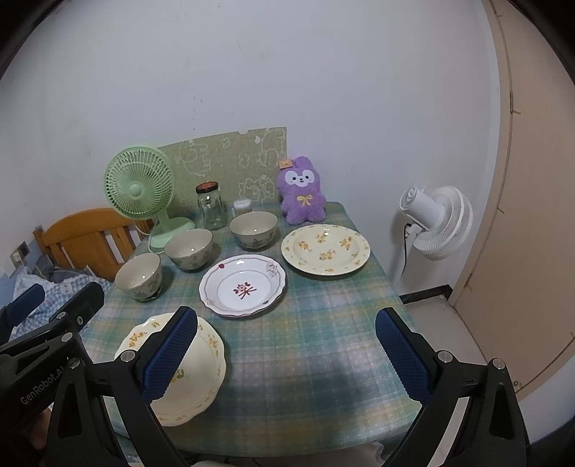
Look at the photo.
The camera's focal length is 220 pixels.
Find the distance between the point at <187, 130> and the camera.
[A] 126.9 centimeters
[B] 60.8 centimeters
B
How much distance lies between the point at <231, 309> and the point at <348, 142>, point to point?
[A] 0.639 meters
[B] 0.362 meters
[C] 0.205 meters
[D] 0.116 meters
A
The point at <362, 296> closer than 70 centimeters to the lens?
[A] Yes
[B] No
A
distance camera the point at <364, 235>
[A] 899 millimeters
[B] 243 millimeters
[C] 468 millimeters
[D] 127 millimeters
A
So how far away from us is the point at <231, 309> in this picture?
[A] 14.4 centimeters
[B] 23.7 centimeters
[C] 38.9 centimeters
C
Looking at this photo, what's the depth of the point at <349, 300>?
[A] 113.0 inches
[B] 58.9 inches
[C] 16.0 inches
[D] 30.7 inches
C
